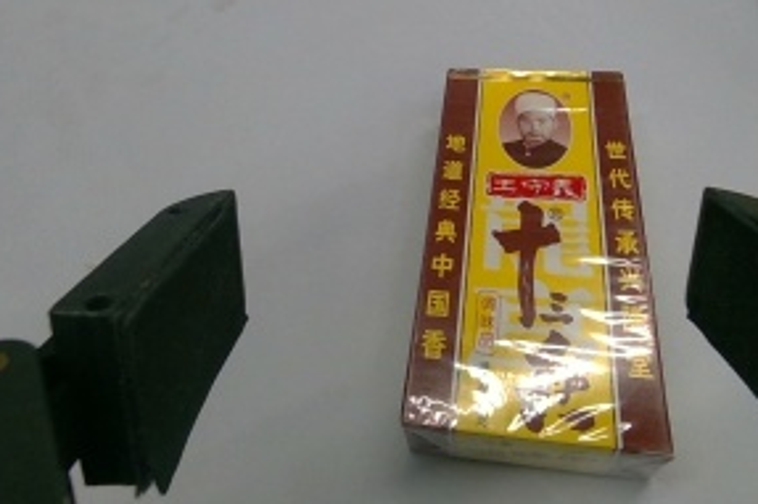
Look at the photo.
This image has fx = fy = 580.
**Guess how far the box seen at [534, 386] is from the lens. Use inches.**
Looks like 5.1 inches.

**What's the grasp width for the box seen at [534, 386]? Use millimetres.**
Somewhere near 57 millimetres.

